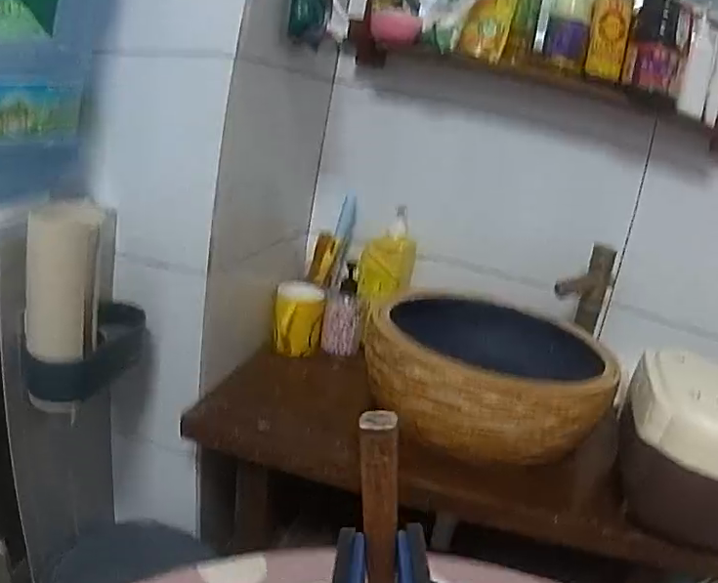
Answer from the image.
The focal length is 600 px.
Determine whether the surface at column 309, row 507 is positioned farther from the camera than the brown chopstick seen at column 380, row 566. yes
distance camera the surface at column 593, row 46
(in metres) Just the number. 0.885
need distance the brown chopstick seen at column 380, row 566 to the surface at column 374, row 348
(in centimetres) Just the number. 70.8
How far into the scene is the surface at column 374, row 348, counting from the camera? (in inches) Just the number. 32.2
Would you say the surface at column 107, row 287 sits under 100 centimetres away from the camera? yes
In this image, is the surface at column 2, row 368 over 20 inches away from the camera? yes
